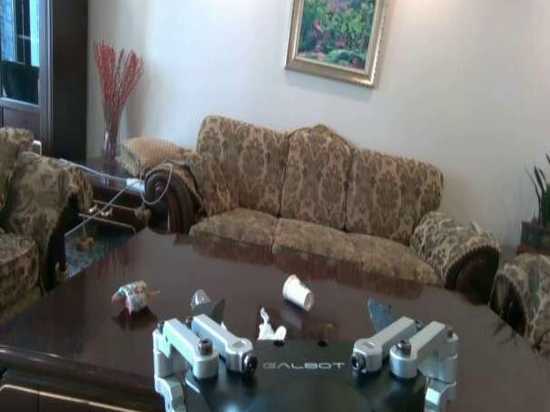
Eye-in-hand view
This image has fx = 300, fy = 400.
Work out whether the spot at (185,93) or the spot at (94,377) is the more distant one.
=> The spot at (185,93).
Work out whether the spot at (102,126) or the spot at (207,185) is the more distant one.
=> The spot at (102,126).
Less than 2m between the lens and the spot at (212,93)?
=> No.
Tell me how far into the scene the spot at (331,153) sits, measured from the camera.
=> 2.46m.
